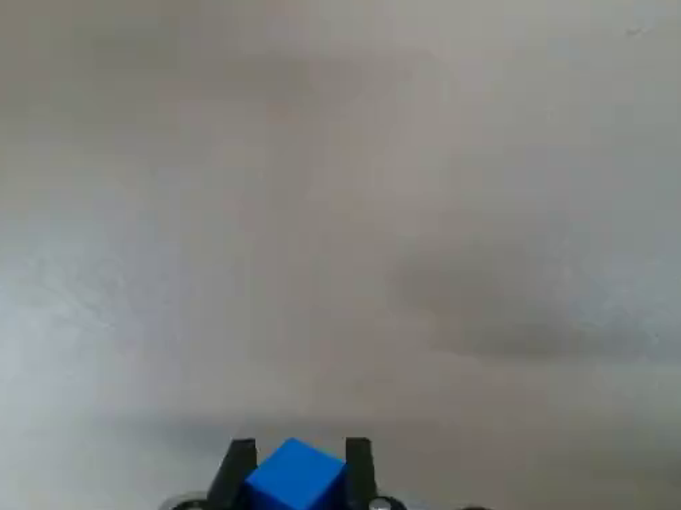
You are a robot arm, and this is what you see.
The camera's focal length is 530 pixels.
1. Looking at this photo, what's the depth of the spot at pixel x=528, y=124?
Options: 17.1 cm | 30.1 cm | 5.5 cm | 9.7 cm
17.1 cm
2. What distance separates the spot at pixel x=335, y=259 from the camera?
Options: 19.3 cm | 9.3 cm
19.3 cm
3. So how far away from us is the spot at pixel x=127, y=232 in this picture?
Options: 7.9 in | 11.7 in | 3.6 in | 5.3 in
7.9 in
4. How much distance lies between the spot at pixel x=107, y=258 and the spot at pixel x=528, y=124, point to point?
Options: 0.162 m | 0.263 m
0.162 m
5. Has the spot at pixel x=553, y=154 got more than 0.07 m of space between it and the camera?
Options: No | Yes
Yes
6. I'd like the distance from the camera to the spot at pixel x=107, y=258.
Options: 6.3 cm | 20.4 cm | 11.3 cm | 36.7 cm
20.4 cm
